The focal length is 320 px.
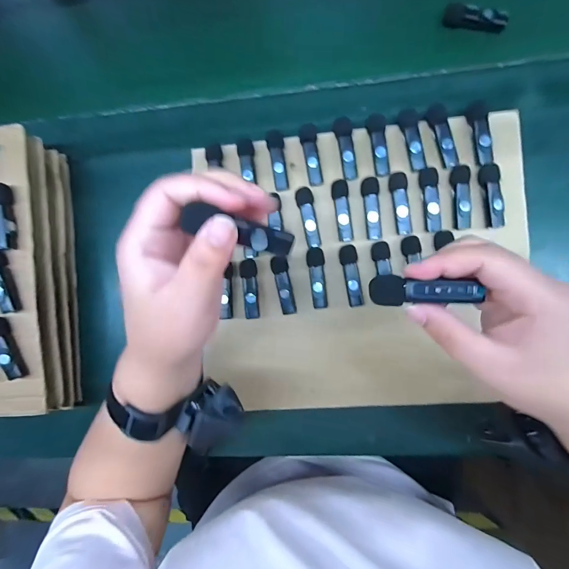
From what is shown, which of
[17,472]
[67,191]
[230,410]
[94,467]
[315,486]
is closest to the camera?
[230,410]

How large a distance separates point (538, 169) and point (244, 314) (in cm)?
34.0

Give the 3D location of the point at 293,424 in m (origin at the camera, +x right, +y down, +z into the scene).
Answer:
(0.010, 0.155, 0.358)

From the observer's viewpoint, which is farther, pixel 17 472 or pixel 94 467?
pixel 17 472

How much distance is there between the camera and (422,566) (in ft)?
0.726

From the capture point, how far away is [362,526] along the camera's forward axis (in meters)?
0.257

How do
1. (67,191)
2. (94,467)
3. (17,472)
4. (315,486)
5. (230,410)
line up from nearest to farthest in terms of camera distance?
1. (230,410)
2. (94,467)
3. (315,486)
4. (67,191)
5. (17,472)

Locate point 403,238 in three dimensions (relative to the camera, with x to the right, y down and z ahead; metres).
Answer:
(0.124, -0.048, 0.338)

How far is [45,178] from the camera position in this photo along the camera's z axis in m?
0.350

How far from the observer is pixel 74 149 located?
1.289ft

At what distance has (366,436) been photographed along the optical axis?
1.164 feet

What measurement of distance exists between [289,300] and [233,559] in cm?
21.7

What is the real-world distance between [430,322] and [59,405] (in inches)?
15.18

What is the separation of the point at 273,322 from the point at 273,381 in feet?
0.213

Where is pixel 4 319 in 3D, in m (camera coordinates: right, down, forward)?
(-0.288, 0.035, 0.331)

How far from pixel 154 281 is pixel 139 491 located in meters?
0.222

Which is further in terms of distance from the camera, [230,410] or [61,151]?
[61,151]

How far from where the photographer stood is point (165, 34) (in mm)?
815

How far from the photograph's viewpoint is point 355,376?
1.221 ft

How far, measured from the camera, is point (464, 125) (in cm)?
33.7

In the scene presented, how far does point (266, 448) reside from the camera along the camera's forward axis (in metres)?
0.346

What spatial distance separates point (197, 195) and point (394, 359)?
0.294 m

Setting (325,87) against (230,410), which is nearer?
(230,410)
